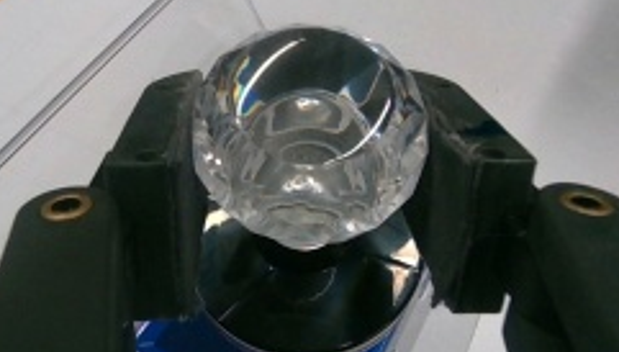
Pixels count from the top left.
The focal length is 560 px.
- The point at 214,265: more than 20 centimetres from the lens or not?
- No.
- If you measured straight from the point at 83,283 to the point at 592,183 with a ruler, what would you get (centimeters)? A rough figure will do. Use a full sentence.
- Taking depth into account, the point at 83,283 and the point at 592,183 are 24 centimetres apart.
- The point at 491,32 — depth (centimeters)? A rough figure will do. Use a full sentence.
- Along the camera's viewing axis, the point at 491,32 is 31 centimetres out.
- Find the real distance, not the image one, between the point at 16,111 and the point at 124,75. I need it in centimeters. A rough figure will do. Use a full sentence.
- The segment joining the point at 16,111 and the point at 124,75 has a length of 14 centimetres.
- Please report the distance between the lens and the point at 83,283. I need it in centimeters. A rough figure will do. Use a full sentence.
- Relative to the camera, the point at 83,283 sits at a depth of 6 centimetres.
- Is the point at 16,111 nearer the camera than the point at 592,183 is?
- No.
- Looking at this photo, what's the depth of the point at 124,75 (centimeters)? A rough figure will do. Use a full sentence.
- Seen from the camera, the point at 124,75 lies at a depth of 19 centimetres.
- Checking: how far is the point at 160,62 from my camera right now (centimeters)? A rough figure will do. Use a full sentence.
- The range from the camera to the point at 160,62 is 20 centimetres.
